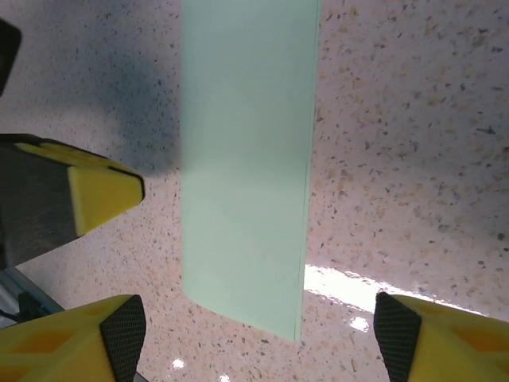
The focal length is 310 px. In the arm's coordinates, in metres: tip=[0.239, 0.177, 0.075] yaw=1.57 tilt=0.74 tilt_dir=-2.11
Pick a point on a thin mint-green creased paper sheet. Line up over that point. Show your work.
Thin mint-green creased paper sheet: pixel (250, 51)
Going straight down, the gripper lands at: (348, 254)
Gap right in the image: about -0.056 m
Gap up in the image: about 0.104 m
Image right, in the arm's axes = (cos(yaw), sin(yaw)) = (cos(1.57), sin(1.57)) = (0.001, 1.000)
Image up, in the arm's axes = (-sin(yaw), cos(yaw)) = (-1.000, 0.001)
Move = gap right * image right + gap up * image up = -0.056 * (0.001, 1.000) + 0.104 * (-1.000, 0.001) = (-0.104, -0.056) m
Target = tip + move = (0.239, 0.177) + (-0.104, -0.056) = (0.135, 0.121) m
Distance to move = sqrt((-0.104)^2 + (-0.056)^2) = 0.118 m
Lined up before the move (within 0.02 m)? 0.118 >= 0.02, so no
